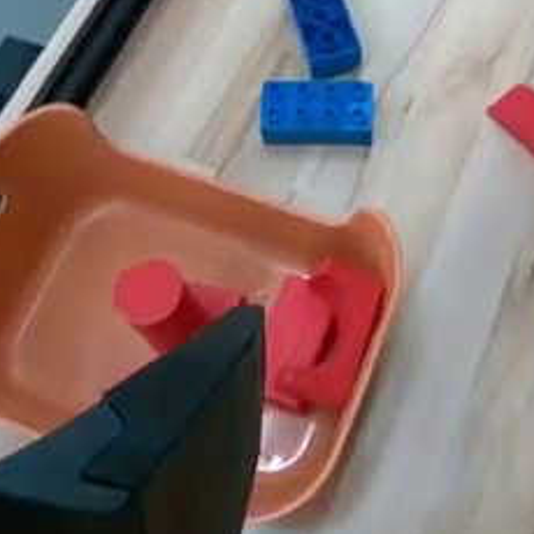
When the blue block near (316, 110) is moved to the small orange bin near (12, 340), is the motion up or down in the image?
Down.
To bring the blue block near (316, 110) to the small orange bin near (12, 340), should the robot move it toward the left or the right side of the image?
Left.
